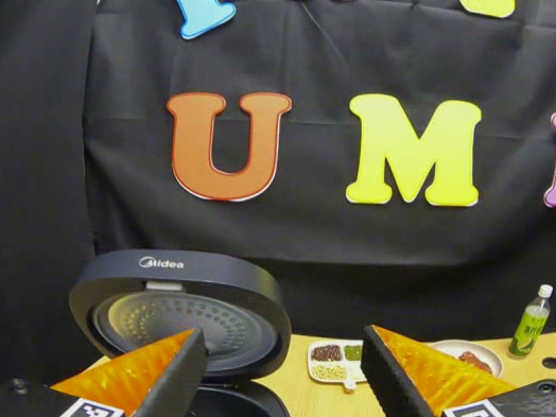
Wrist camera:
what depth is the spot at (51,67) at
689 millimeters
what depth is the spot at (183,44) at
832 millimeters
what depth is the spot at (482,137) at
713 millimeters
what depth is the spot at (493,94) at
684 millimeters
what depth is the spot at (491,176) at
725 millimeters
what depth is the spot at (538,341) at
582 millimeters
